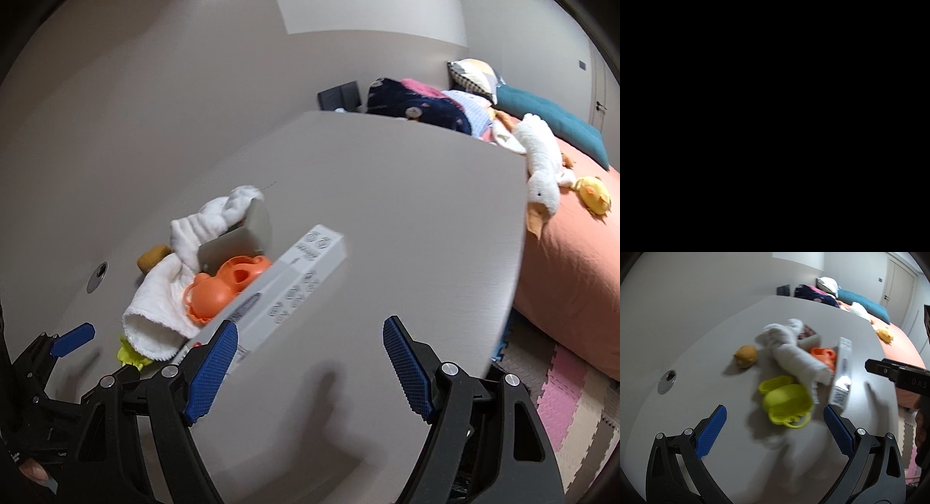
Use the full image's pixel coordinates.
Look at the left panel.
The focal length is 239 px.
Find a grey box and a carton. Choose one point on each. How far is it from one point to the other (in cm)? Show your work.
Grey box: pixel (241, 241), depth ≈ 19.9 cm
Carton: pixel (279, 287), depth ≈ 16.2 cm
Difference in the image plane ≈ 5.3 cm
Depth difference = 19.9 − 16.2 = 3.7 cm
Distance = √(difference in the image plane² + depth difference²) = √(5.3² + 3.7²) = 6.5 cm
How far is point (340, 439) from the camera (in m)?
0.11
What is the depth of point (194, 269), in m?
0.20
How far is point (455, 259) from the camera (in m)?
0.17
